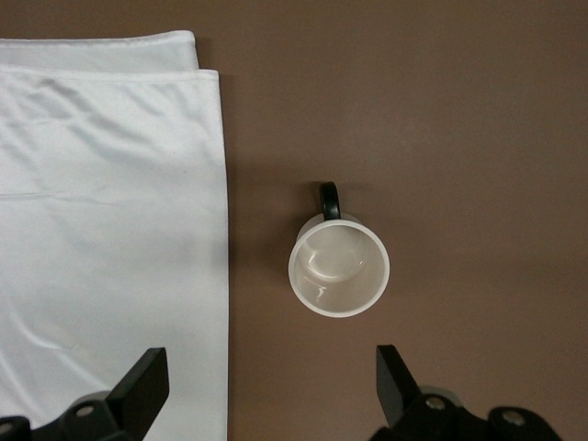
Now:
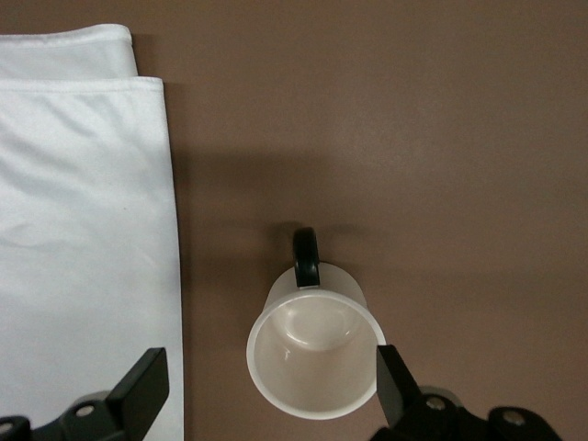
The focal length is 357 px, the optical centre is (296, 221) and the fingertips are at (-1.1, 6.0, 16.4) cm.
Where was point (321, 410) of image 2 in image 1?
[342, 310]
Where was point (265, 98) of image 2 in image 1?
[295, 86]
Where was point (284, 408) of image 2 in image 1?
[314, 309]
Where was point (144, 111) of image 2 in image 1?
[206, 95]
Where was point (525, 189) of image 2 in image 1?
[489, 153]
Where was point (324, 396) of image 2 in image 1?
[343, 303]
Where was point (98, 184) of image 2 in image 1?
[165, 153]
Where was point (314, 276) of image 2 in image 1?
[337, 213]
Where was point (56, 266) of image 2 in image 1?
[129, 219]
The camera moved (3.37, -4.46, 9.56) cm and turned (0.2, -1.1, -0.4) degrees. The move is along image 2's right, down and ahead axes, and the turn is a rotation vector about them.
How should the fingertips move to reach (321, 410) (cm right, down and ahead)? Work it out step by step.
Match in image 1: (342, 310)
Lens distortion: small
With the camera's turn undone = (342, 310) rotated by (-0.2, 1.1, 0.4) degrees = (348, 312)
Disparity in y = 312 − 410 = -98 px
Pixels from centre = 312 − 221 = 91 px
Depth = (focal length × move down − pixels from centre × move ahead) ÷ disparity = (357 × (-4.46) − 91 × 9.56) ÷ (-98) = (-1592.22 − 869.96) ÷ (-98) = -2462.18 ÷ (-98) = 25.1 cm
Right of the camera = (x − centre x) × depth ÷ focal length = (321 − 296) × 25.1 ÷ 357 = 1.8 cm
Down from the camera = (y − centre y) × depth ÷ focal length = (410 − 221) × 25.1 ÷ 357 = 13.3 cm
Offset = (right, down, depth) − fingertips = (1.8, 13.3, 25.1) − (-1.1, 6.0, 16.4) = (2.9, 7.3, 8.7) cm
Is that point where the fingertips would close? no
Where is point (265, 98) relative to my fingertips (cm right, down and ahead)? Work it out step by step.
Match in image 1: (295, 86)
Lens distortion: small
With the camera's turn undone = (295, 86) rotated by (-0.2, 1.1, 0.4) degrees = (303, 87)
Disparity in x = 303 − 265 = 38 px
Pixels from centre = 303 − 296 = 7 px
Depth = (focal length × move right − pixels from centre × move ahead) ÷ disparity = (357 × 3.37 − 7 × 9.56) ÷ 38 = (1203.09 − 66.92) ÷ 38 = 1136.17 ÷ 38 = 29.9 cm
Right of the camera = (x − centre x) × depth ÷ focal length = (265 − 296) × 29.9 ÷ 357 = -2.6 cm
Down from the camera = (y − centre y) × depth ÷ focal length = (98 − 221) × 29.9 ÷ 357 = -10.3 cm
Offset = (right, down, depth) − fingertips = (-2.6, -10.3, 29.9) − (-1.1, 6.0, 16.4) = (-1.5, -16.3, 13.5) cm
Is that point where the fingertips would close? no
